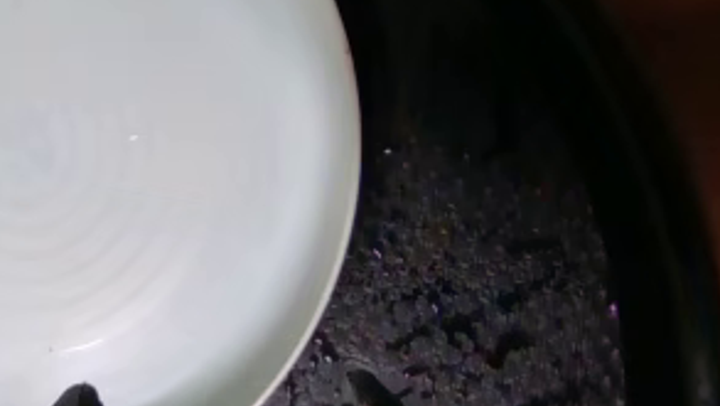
depth reading for point (387, 104): 0.203 m
point (94, 303) depth estimate: 0.204 m
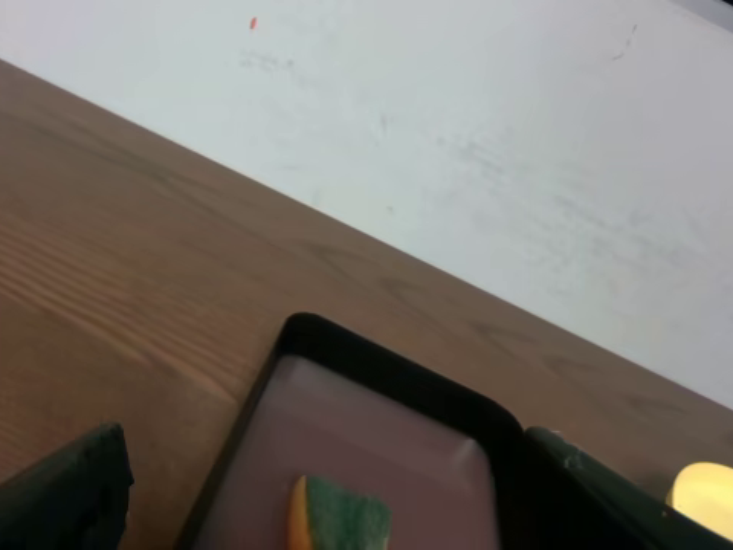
depth reading for point (367, 462): 0.320 m
point (55, 67) depth estimate: 0.543 m
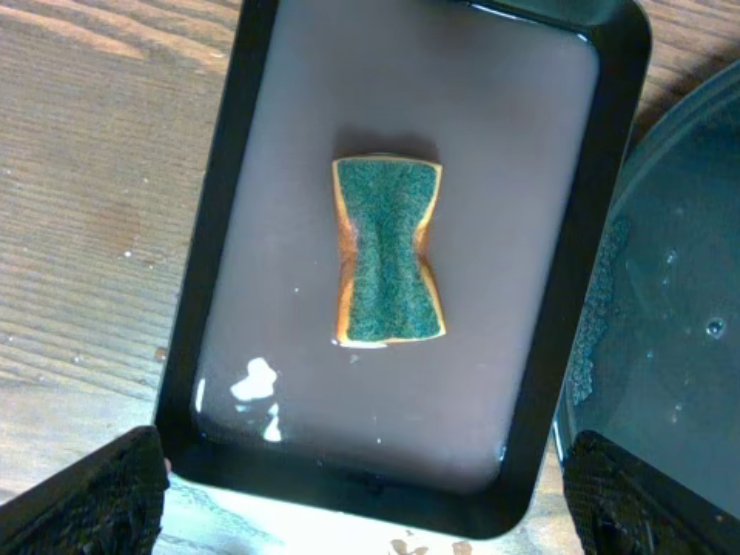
depth reading for point (285, 335): 0.269 m
point (130, 170) depth estimate: 0.263 m
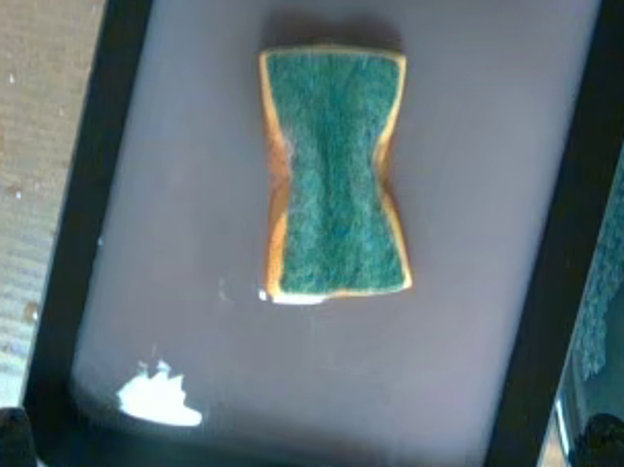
depth reading for point (194, 385): 0.275 m
point (264, 7) depth estimate: 0.259 m
